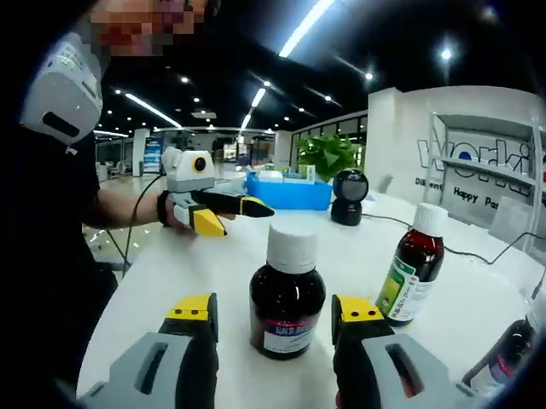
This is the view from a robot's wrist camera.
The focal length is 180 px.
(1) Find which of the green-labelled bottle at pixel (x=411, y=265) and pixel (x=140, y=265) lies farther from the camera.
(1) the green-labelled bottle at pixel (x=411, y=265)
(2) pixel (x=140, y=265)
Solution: 2
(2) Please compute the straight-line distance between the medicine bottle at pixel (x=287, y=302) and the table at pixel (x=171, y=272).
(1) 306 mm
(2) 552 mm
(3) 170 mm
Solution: 3
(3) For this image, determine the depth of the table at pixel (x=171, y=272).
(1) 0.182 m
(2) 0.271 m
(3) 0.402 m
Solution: 1
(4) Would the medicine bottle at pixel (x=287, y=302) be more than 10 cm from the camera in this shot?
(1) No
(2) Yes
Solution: 1
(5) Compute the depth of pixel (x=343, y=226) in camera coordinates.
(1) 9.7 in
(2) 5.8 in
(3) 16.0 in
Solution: 3
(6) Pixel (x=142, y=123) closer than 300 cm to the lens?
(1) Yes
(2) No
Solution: 2
